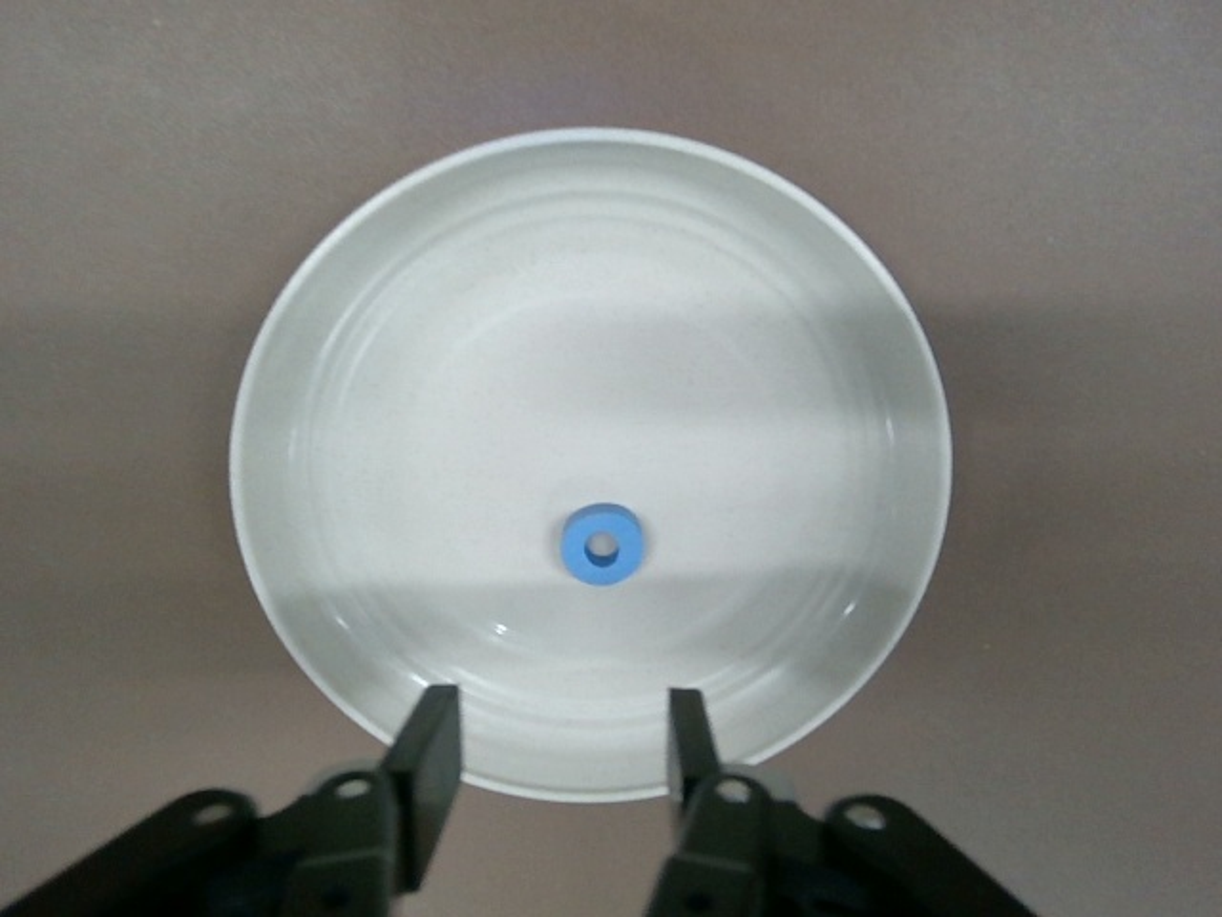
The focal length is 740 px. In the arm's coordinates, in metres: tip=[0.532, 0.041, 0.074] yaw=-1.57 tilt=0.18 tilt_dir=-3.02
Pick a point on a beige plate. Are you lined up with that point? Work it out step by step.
Beige plate: at (382, 344)
Spot straight below the gripper: (573, 584)
Error right in the image ≈ -0.050 m
Error up in the image ≈ 0.077 m
Image right, in the arm's axes = (cos(yaw), sin(yaw)) = (cos(-1.57), sin(-1.57)) = (0.001, -1.000)
Image up, in the arm's axes = (-sin(yaw), cos(yaw)) = (1.000, 0.001)
Move = error right × image right + error up × image up = -0.050 × (0.001, -1.000) + 0.077 × (1.000, 0.001) = (0.077, 0.050) m
New position = tip + move = (0.532, 0.041) + (0.077, 0.050) = (0.609, 0.091) m
Distance to move = √(0.077² + 0.050²) = 0.092 m
Lined up (within 0.02 m)? 0.092 ≥ 0.02, so no
